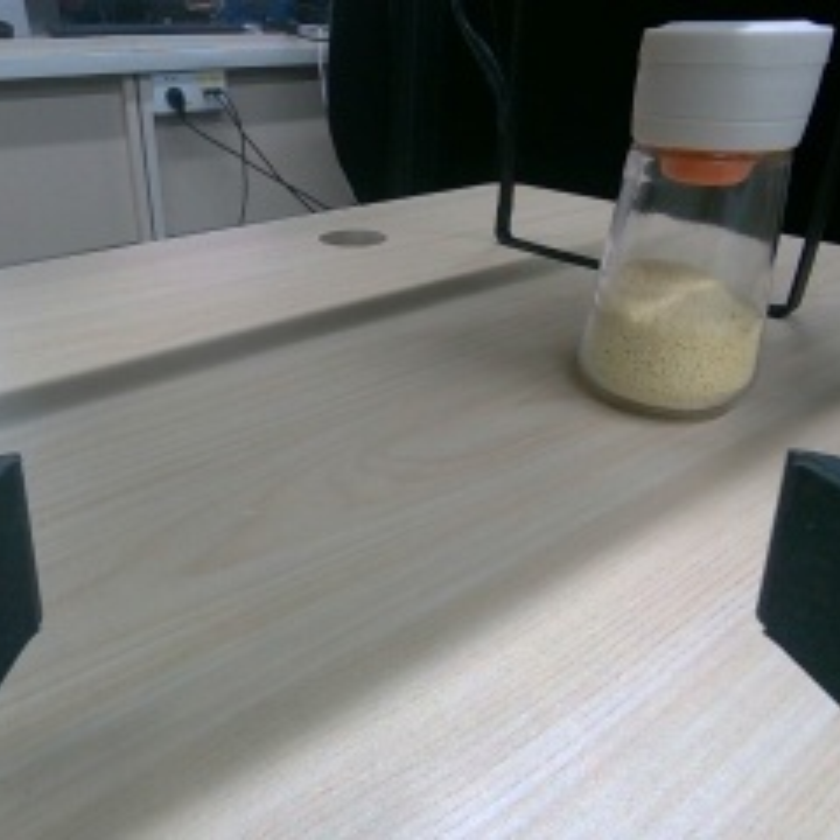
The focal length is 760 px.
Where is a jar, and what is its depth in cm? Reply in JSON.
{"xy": [698, 218], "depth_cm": 33.4}
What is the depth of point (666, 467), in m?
0.328
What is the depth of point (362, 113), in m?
1.679
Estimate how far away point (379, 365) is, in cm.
42.5
